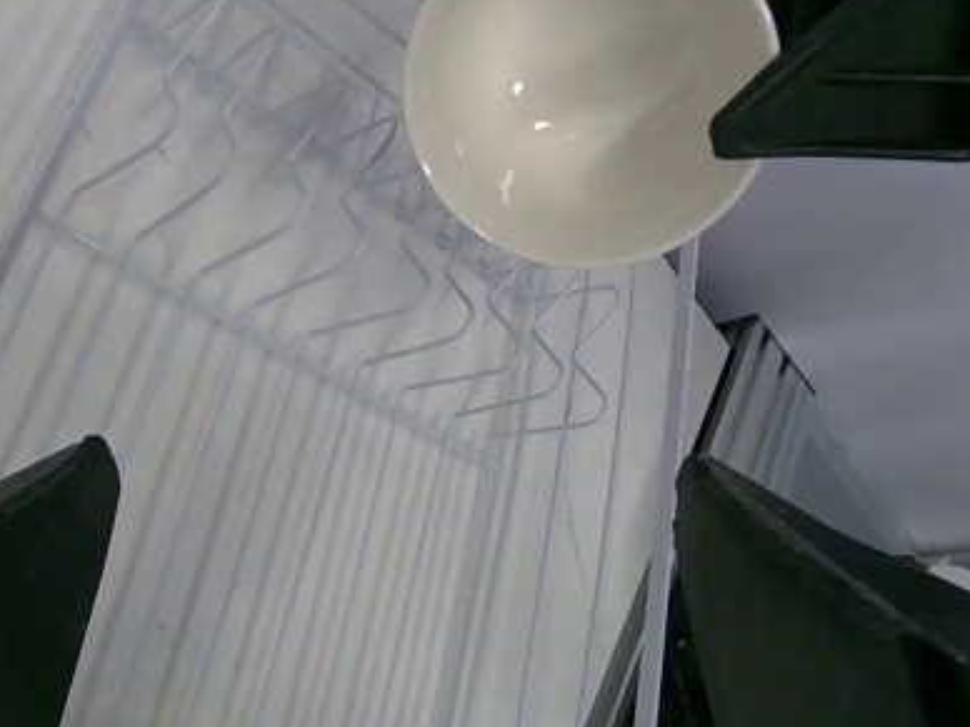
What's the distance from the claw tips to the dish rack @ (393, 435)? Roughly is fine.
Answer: 35 cm
